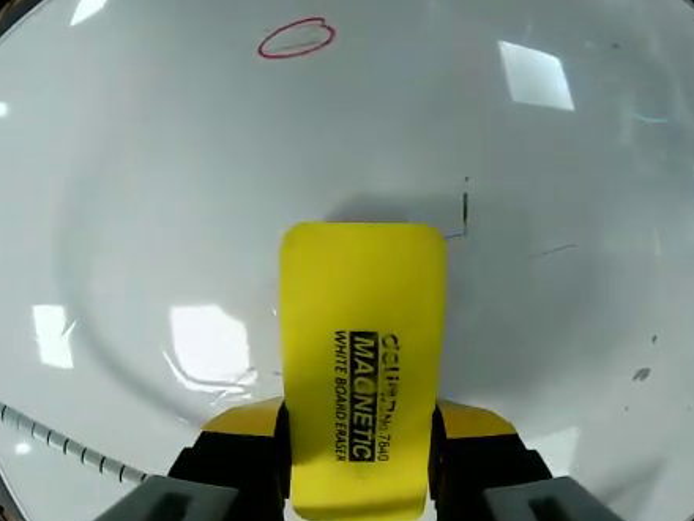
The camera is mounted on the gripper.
(1) distance the spot at [182, 84] and the spot at [513, 319]
Report lengths in cm.
Solution: 18.4 cm
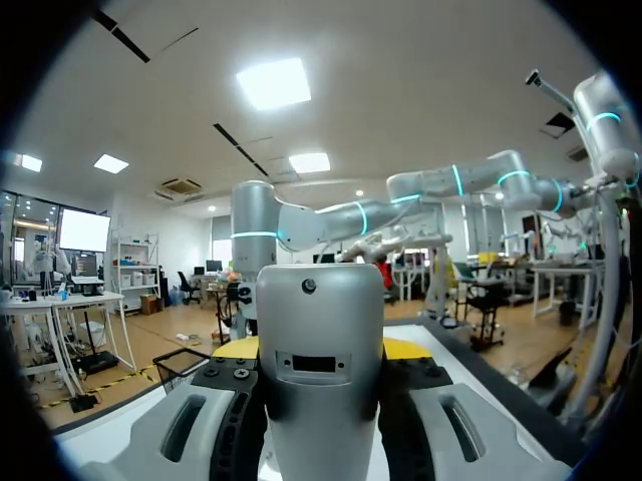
(2) distance the spot at [302, 194] and the probe @ [321, 302]
Report lengths in cm.
Solution: 473.8 cm
